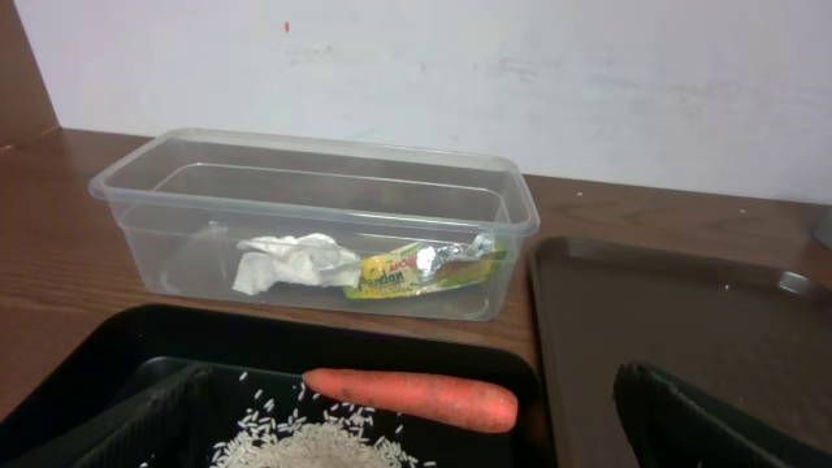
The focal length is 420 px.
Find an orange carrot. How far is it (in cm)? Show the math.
Pixel: (414, 395)
Edge pixels: (303, 374), (518, 413)
Span in pixels = sqrt((518 - 303)**2 + (413 - 374)**2) = 219 px
Actual span ~ 13.9 cm
Depth = focal length * actual span / span in pixels = 420 * 13.9 / 219 = 26.7 cm
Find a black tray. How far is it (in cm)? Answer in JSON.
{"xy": [78, 358], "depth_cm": 23.8}
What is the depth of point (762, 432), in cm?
6.3
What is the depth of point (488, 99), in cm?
57.4
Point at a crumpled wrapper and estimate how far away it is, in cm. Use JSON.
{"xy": [423, 265], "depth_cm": 31.4}
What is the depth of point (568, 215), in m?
0.533
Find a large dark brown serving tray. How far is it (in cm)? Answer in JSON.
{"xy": [676, 326], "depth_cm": 36.8}
